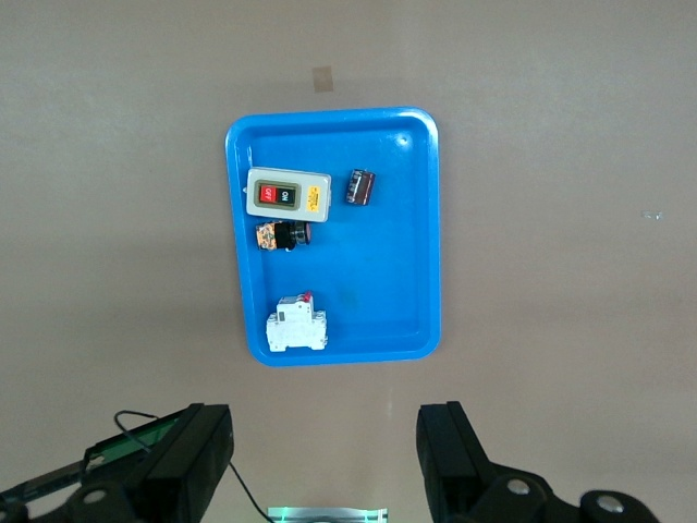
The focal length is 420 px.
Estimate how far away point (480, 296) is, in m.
0.595
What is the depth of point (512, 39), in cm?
51.8
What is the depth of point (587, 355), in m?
0.617
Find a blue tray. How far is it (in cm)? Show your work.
Location: (368, 266)
Endpoints: (330, 111), (343, 362)
Size in the image = √((343 − 330)² + (362 − 111)²) = 251 px
Physical size ≈ 32.9 cm
Distance from the camera = focal length × physical size ÷ size in the image = 420 × 32.9 ÷ 251 = 55.1 cm
